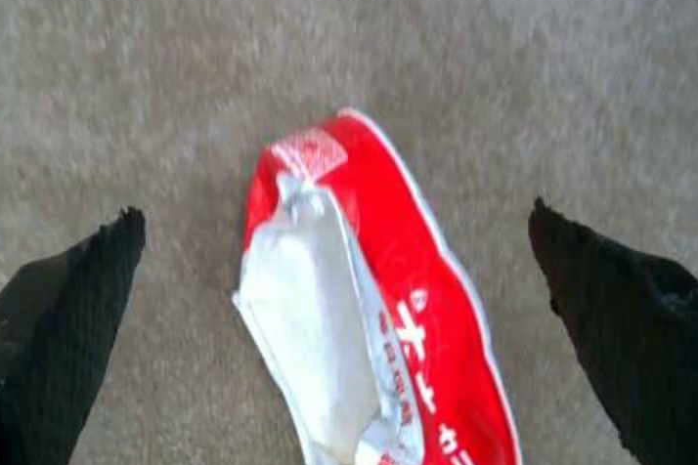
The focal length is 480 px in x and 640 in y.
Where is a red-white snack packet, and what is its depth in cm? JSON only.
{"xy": [361, 309], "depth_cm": 17.6}
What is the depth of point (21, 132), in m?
0.213
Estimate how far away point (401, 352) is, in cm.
19.5
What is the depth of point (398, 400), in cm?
17.9
